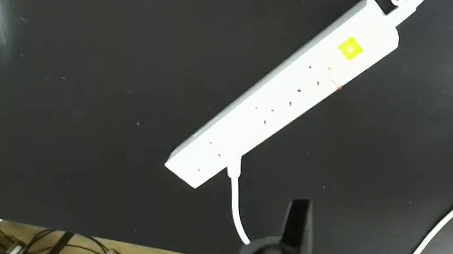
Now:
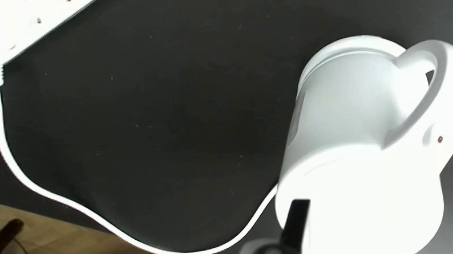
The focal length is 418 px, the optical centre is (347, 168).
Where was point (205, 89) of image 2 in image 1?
[384, 153]
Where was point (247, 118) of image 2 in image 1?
[418, 172]
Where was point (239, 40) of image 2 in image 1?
[416, 112]
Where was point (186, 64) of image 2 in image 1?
[370, 136]
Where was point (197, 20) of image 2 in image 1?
[383, 102]
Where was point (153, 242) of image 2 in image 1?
out of view
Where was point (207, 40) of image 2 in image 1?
[389, 116]
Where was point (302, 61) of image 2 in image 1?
out of view
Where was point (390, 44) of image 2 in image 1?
out of view
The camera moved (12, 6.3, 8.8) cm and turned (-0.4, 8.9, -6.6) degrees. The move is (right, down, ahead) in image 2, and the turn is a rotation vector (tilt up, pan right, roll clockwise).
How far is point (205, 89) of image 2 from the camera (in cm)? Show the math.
In image 1: (384, 153)
Lens distortion: small
Without the rotation = (384, 153) rotated by (0.4, -8.9, 6.6) degrees = (321, 151)
Shift in x = 321 - 205 = 116 px
Pixels from centre = 321 - 347 = -26 px
Depth = (focal length * move right - pixels from centre * move ahead) / shift = (418 * 12 - (-26) * 8.8) / 116 = (5016 - (-228.8)) / 116 = 5244.8 / 116 = 45.2 cm
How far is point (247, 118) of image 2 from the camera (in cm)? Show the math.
In image 1: (418, 172)
Lens distortion: small
Without the rotation = (418, 172) rotated by (0.4, -8.9, 6.6) degrees = (352, 173)
Shift in x = 352 - 247 = 105 px
Pixels from centre = 352 - 347 = 5 px
Depth = (focal length * move right - pixels from centre * move ahead) / shift = (418 * 12 - 5 * 8.8) / 105 = (5016 - 44) / 105 = 4972 / 105 = 47.4 cm
